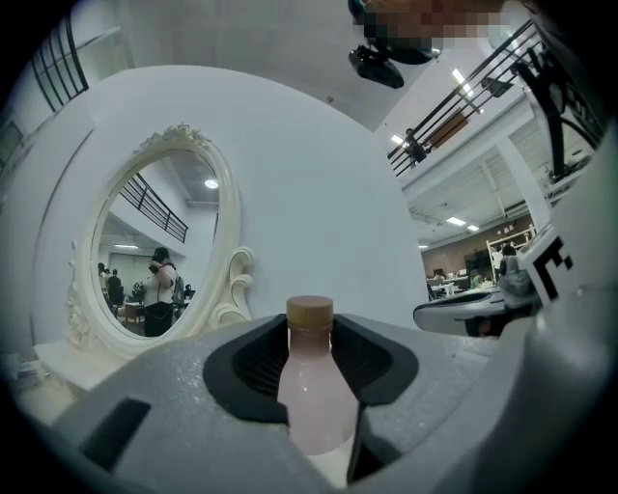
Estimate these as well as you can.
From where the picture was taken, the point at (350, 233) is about 49 centimeters away.
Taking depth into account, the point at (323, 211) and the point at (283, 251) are 19 centimeters apart.
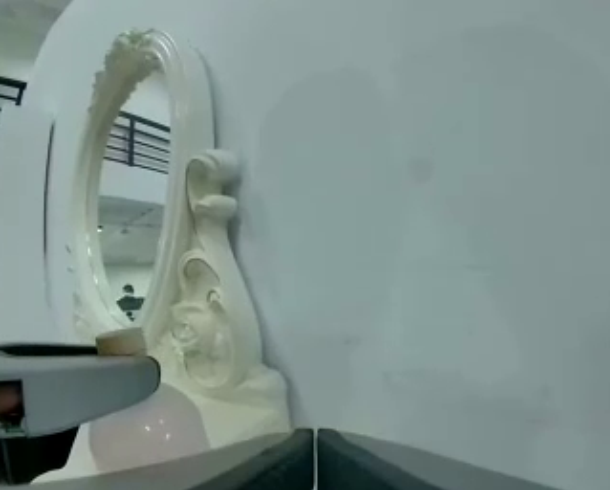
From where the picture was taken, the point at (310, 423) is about 30 centimeters away.
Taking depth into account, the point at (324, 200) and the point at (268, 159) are 10 centimeters apart.
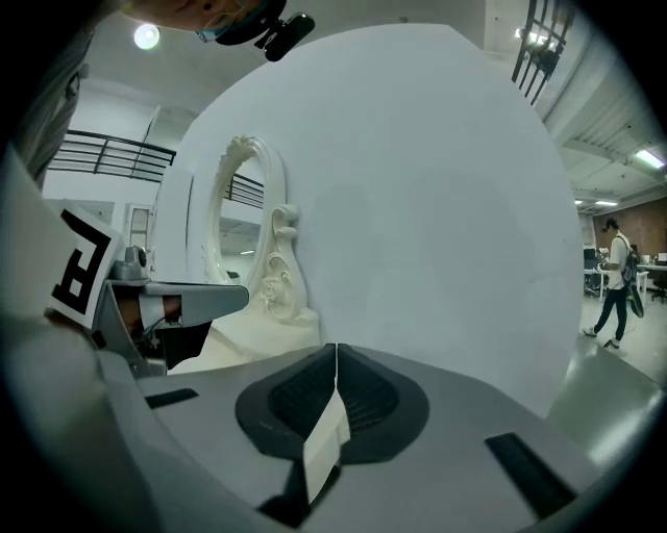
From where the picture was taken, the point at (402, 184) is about 31 centimeters away.
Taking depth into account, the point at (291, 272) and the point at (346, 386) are 35 centimeters apart.
